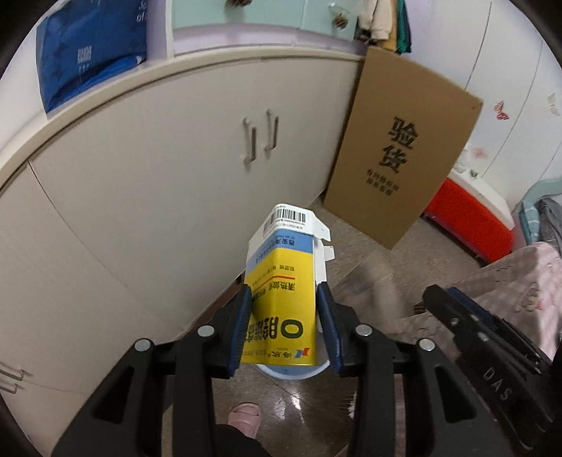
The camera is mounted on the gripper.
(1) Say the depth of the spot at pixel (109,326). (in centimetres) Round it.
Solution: Roughly 31 cm from the viewpoint.
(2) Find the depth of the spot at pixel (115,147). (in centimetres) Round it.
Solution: About 19 cm.
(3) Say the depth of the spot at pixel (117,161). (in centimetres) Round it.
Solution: Around 20 cm.
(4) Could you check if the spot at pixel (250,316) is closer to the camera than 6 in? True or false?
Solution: true
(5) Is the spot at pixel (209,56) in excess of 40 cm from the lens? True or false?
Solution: false
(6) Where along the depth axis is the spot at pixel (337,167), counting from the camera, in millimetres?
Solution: I'd estimate 907 mm.
